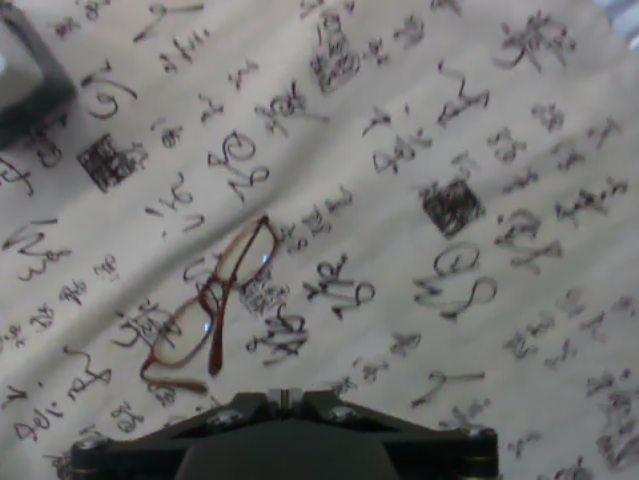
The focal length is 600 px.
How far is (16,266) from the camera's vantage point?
409 mm

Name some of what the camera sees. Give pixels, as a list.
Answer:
- glasses (209,307)

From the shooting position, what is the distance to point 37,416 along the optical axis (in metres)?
0.416

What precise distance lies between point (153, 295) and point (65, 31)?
184 millimetres

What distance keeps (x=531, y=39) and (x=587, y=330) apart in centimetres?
18.5

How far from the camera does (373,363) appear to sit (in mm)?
400

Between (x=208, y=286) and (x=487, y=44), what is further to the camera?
(x=208, y=286)

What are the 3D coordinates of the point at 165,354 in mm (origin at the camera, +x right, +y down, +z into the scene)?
(-105, 78, 408)

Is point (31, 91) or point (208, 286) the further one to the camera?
point (208, 286)

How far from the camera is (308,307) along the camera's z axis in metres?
0.400

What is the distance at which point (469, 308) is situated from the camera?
39.4cm

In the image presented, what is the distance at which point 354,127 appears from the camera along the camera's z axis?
0.386 metres

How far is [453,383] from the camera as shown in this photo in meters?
0.399

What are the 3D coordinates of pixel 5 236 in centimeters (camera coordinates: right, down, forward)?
(-21.5, -0.2, 40.7)

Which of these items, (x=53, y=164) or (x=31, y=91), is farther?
(x=53, y=164)

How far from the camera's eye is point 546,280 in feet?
1.279

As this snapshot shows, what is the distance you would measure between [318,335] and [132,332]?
12.8cm

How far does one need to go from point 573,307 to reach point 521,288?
0.112 ft
